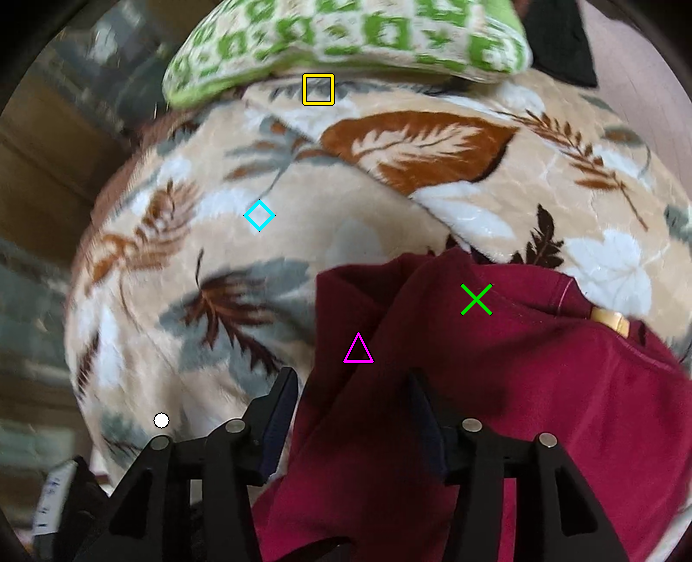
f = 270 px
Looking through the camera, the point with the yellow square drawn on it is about 0.218 m away.
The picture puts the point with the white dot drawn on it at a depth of 0.173 m.
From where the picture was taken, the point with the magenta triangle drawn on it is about 0.131 m away.
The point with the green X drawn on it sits 0.127 m from the camera.
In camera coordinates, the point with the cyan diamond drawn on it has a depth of 0.208 m.
